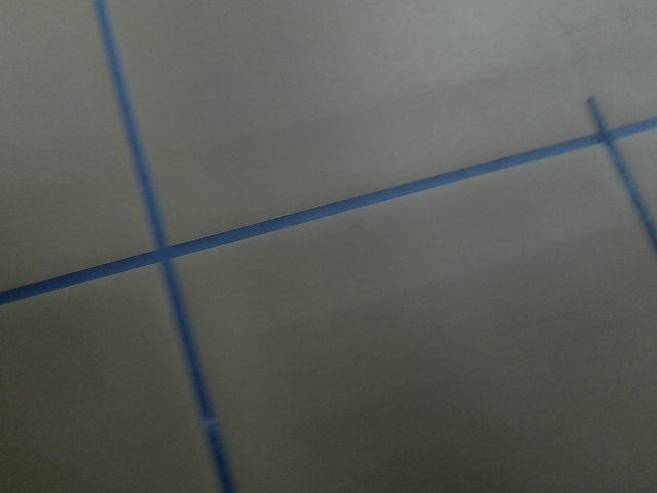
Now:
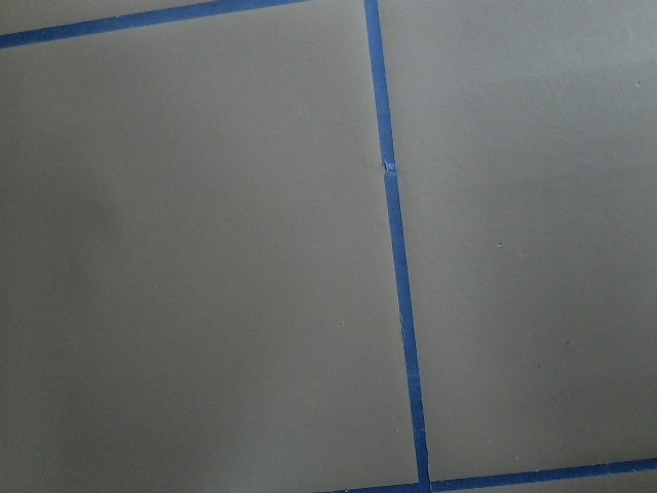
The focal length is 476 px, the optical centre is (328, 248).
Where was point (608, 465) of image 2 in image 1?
out of view
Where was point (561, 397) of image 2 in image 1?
out of view
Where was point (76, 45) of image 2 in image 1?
out of view
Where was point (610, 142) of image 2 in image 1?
[365, 377]
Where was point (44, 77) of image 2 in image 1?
out of view
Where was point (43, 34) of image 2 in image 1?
out of view
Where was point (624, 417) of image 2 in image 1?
out of view
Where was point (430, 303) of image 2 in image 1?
out of view
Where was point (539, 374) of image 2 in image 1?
out of view
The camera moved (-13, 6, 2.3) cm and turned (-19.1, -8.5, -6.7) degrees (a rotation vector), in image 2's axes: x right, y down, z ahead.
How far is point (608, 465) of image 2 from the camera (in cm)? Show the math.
In image 1: out of view, so can't triangulate
Estimated depth ≈ 37.9 cm
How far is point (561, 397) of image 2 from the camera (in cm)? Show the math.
In image 1: out of view, so can't triangulate
Estimated depth ≈ 37.7 cm
